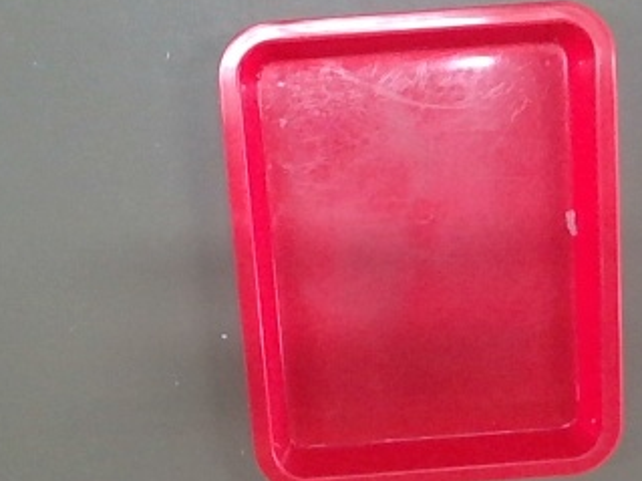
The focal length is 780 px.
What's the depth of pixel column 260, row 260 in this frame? It's about 21.4 in away.
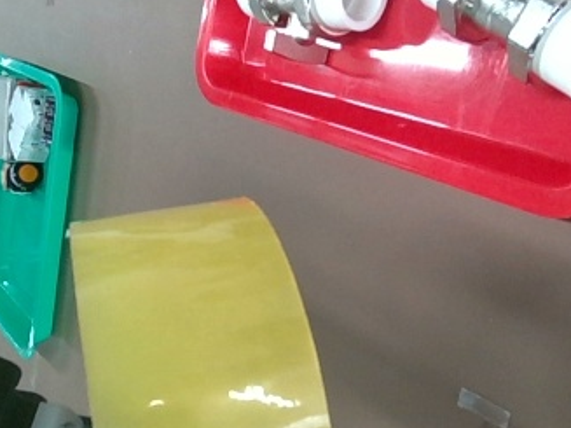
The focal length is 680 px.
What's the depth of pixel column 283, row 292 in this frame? It's about 5.8 in away.
